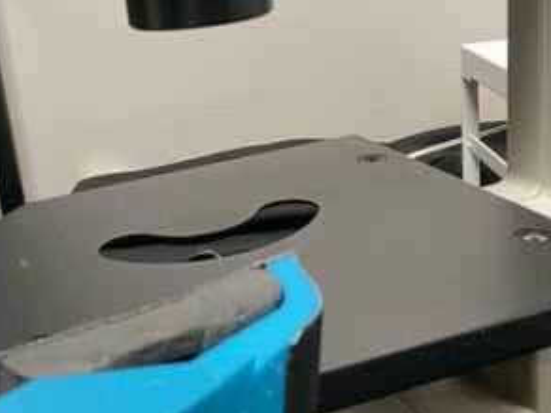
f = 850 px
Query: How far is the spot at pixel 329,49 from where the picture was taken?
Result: 81.5 cm.
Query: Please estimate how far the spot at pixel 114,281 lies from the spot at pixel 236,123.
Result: 59.4 cm.
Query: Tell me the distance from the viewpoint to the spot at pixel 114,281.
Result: 24.2 cm.
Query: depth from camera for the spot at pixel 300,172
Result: 31.6 cm.
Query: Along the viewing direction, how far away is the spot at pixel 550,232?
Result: 25.9 cm.
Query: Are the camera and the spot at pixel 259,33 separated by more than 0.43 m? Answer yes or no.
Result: Yes.
